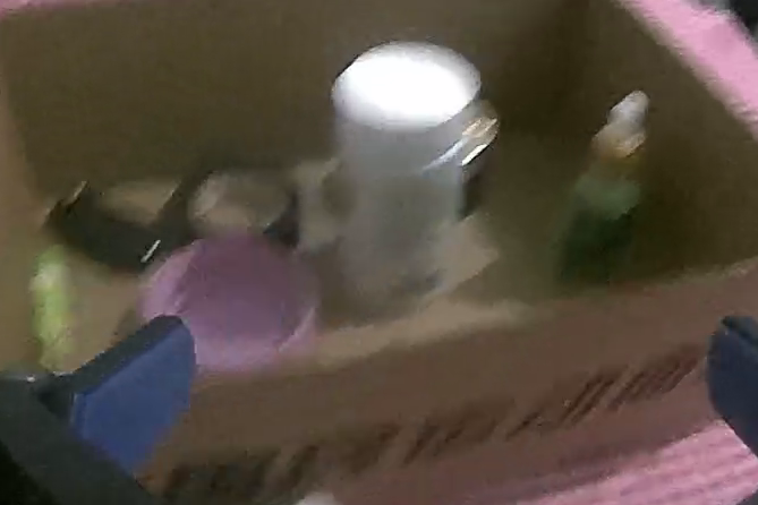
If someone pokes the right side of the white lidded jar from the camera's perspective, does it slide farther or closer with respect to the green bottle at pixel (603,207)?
Farther.

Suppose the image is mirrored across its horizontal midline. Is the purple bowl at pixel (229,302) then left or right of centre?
Left.

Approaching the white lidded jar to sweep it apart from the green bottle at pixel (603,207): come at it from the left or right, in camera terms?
Right.

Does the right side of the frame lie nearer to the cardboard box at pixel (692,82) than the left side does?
Yes.

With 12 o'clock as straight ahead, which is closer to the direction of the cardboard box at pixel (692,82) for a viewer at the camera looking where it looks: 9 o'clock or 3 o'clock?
3 o'clock.

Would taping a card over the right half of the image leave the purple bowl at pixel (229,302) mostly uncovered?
Yes.

